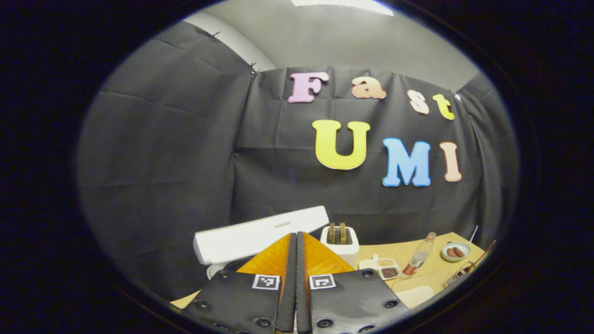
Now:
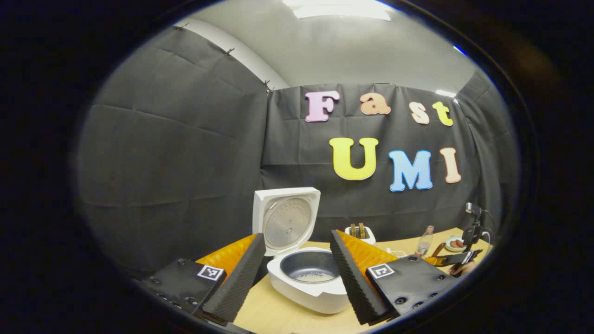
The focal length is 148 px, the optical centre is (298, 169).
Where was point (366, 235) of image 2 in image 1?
[348, 237]
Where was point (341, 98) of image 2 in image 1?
[330, 79]
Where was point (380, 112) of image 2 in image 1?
[374, 96]
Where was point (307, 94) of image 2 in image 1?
[293, 75]
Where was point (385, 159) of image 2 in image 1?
[379, 148]
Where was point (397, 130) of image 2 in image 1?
[392, 117]
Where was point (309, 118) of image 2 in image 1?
[292, 98]
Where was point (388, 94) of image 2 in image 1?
[384, 80]
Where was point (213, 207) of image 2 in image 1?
[174, 194]
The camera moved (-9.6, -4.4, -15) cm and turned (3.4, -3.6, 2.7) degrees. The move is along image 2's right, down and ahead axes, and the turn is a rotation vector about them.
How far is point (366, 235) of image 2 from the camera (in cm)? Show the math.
Same point in image 1: (348, 237)
Lens distortion: too large to triangulate
Depth by eye ≈ 59.2 cm
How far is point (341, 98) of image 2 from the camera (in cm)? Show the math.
Same point in image 1: (330, 79)
Lens distortion: too large to triangulate
Depth by eye ≈ 110.6 cm
